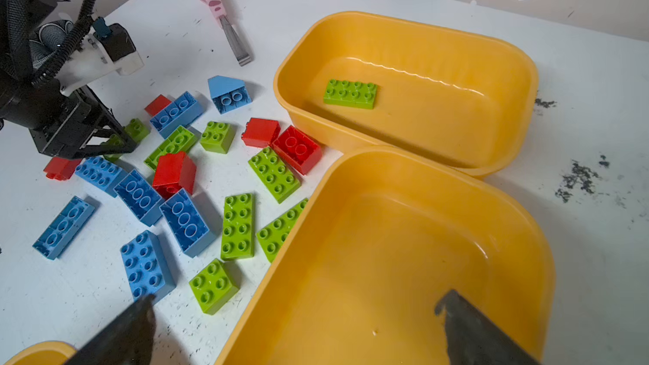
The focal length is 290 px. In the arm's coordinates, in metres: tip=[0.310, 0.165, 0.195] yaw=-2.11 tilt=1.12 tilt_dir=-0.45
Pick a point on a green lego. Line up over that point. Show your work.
Green lego: at (213, 287)
Spot straight below the gripper: (337, 349)
Error right in the picture ~ -0.107 m
Error up in the picture ~ 0.045 m
Picture right, in the arm's axes = (cos(yaw), sin(yaw)) = (cos(-2.11), sin(-2.11)) = (-0.513, -0.858)
Picture up, in the arm's axes = (-sin(yaw), cos(yaw)) = (0.858, -0.513)
Move = error right * picture right + error up * picture up = -0.107 * (-0.513, -0.858) + 0.045 * (0.858, -0.513) = (0.094, 0.069) m
Goal = tip + move = (0.310, 0.165) + (0.094, 0.069) = (0.404, 0.234) m
Length of the move = sqrt(0.094**2 + 0.069**2) = 0.117 m
Lined up before the move (within 0.02 m)? 0.117 >= 0.02, so no
